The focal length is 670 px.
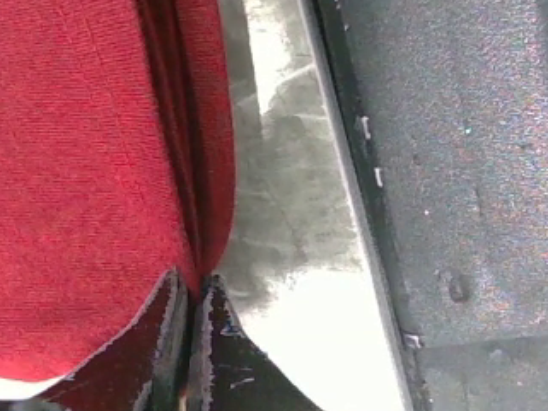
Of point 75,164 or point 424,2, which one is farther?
point 75,164

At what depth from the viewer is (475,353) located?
15.3 centimetres

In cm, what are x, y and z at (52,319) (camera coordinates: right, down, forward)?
(-5.7, 2.9, 16.8)

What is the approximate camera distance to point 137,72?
138 mm

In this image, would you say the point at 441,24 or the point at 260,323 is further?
the point at 260,323

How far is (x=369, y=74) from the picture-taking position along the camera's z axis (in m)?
0.134

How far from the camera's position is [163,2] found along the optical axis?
0.435 ft

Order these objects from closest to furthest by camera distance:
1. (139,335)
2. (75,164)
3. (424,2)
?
(139,335)
(424,2)
(75,164)

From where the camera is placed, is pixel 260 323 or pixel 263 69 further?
pixel 260 323

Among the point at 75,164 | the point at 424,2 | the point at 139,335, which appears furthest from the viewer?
the point at 75,164

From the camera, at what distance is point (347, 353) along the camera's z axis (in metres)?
0.161

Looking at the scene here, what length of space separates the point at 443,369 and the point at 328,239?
41 mm

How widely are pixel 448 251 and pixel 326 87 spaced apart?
1.71 inches

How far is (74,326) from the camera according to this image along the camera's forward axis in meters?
0.167

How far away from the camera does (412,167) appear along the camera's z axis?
14.0cm

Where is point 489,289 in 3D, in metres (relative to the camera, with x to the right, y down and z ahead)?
(0.046, 0.018, 0.147)

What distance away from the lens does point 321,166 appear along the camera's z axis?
0.144 m

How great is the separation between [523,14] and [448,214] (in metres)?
0.042

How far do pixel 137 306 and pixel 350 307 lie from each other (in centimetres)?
5.1

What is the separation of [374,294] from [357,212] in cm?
2.1

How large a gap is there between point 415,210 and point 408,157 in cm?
1.2

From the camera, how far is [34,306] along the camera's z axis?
167 millimetres

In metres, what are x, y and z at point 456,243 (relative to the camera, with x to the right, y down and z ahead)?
(0.038, 0.008, 0.144)
